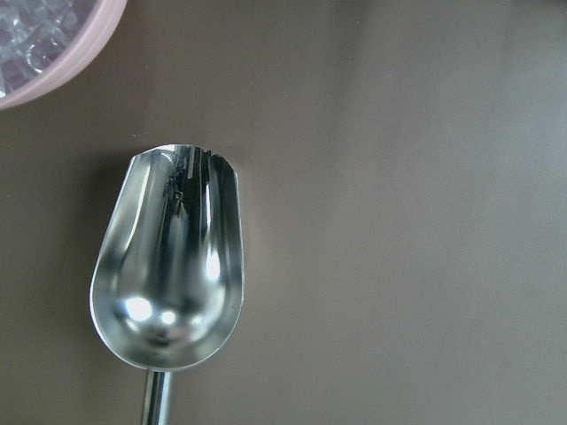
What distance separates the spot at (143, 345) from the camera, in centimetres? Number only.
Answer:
27.0
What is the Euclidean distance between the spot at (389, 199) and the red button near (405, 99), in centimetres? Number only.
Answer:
red button not found
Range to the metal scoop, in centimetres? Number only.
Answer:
27.9
